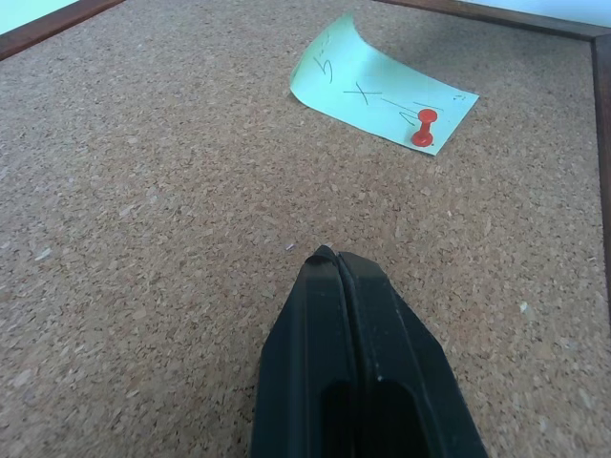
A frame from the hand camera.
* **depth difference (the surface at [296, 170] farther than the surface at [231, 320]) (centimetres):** 4
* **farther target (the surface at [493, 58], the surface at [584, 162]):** surface at [493, 58]
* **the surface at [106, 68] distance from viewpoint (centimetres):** 18
